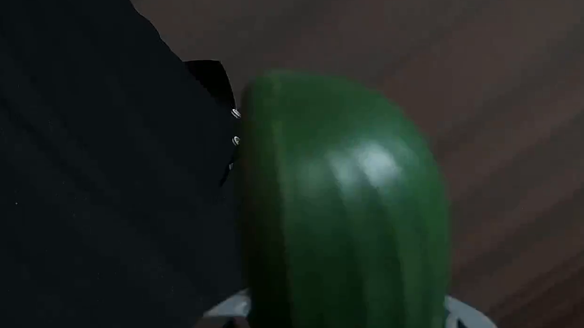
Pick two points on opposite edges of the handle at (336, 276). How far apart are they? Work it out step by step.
True size ≈ 3.4 cm
Endpoints: (247, 287), (450, 264)
Size in pixels = sqrt((450 - 247)^2 + (287 - 264)^2) = 204 px
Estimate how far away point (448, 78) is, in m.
1.068
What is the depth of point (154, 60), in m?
0.347
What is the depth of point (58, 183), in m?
0.190
